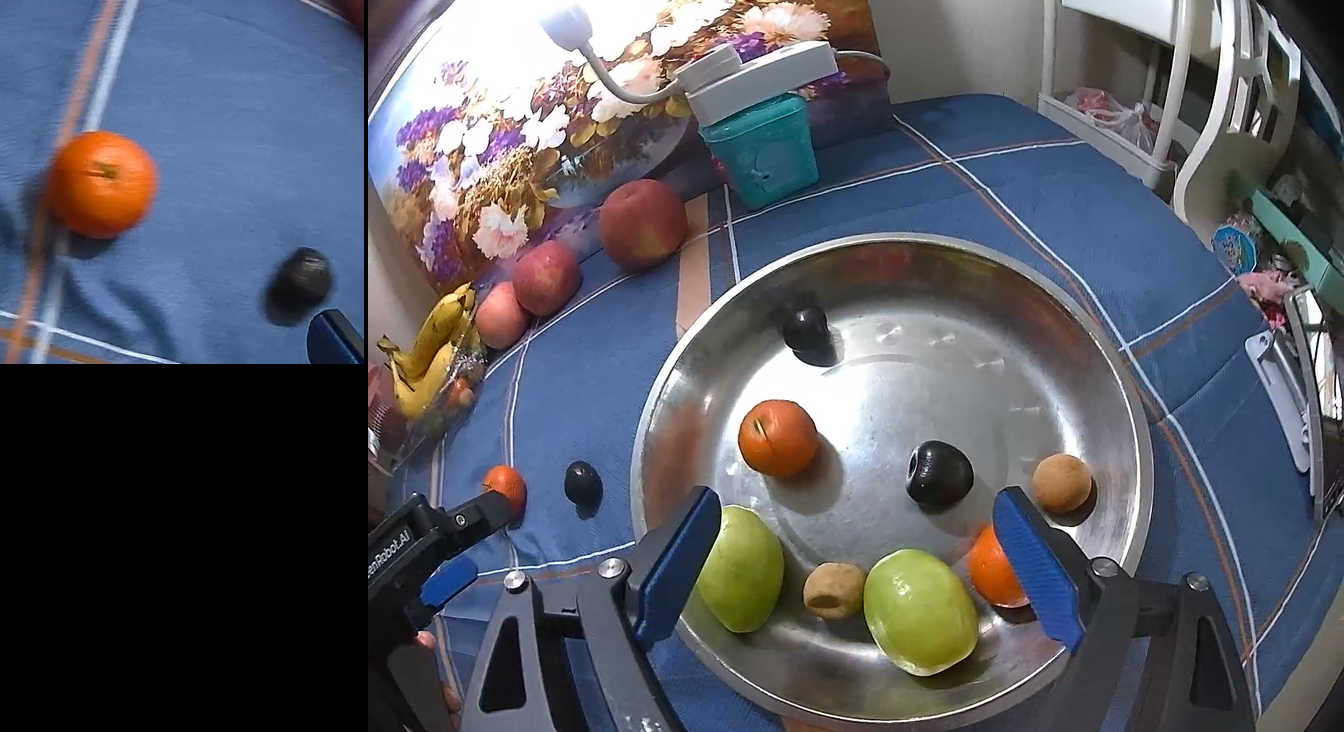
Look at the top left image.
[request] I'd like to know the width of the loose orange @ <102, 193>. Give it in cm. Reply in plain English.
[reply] A grasp on the loose orange @ <102, 193> requires a jaw opening of about 3.9 centimetres.
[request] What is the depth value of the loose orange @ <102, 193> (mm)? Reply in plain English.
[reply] Seen from the camera, the loose orange @ <102, 193> lies at a depth of 138 millimetres.
